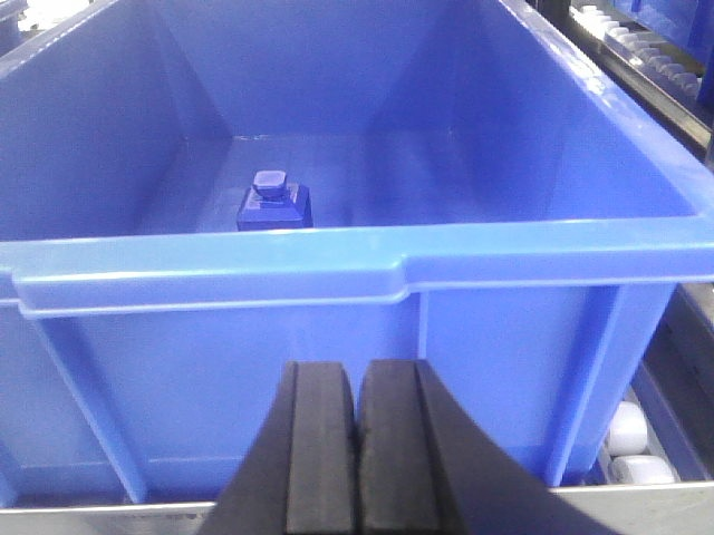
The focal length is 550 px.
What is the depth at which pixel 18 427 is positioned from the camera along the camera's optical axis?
0.820 feet

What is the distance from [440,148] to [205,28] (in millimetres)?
273

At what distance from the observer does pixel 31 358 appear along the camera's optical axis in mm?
219

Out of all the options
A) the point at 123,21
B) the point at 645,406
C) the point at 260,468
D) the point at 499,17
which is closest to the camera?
the point at 260,468

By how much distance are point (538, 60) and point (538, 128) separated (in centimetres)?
4.2

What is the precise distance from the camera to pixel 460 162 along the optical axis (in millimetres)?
559

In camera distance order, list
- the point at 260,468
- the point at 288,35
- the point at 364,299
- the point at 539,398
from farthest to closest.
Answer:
1. the point at 288,35
2. the point at 539,398
3. the point at 364,299
4. the point at 260,468

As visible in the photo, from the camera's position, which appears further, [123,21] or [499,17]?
[123,21]

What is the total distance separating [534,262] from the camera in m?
0.18

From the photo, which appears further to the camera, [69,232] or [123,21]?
[123,21]

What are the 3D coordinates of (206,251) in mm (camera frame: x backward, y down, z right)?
(-184, 1, -50)

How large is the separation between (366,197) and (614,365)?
12.51 inches

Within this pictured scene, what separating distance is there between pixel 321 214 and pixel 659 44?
66.1 centimetres

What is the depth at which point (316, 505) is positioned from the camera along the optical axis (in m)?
0.07

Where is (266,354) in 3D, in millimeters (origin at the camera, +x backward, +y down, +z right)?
(-216, 41, -36)

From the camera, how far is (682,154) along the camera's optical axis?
21.7cm

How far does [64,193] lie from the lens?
1.239 feet

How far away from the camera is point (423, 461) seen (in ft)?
0.27

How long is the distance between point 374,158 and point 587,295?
1.294 ft

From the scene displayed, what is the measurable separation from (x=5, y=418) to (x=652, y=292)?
273 mm

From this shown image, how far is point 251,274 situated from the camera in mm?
176

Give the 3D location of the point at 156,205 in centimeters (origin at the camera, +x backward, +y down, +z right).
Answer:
(-51.4, -4.1, -18.6)

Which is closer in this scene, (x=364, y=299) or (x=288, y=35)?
(x=364, y=299)
